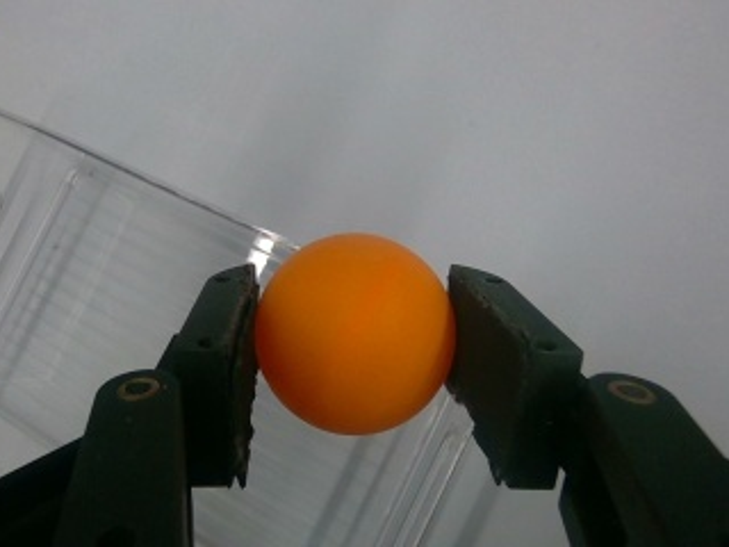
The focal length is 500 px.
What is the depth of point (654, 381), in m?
0.223
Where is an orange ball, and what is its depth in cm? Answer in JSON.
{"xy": [354, 317], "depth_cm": 7.7}
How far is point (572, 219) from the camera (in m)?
0.241
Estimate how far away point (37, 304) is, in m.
0.298
